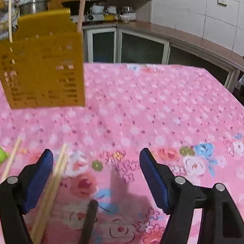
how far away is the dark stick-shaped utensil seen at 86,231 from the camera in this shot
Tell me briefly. Around 4.7 inches.
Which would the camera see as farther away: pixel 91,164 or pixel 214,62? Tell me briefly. Farther: pixel 214,62
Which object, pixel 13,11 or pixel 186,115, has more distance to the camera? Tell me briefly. Pixel 13,11 is more distant.
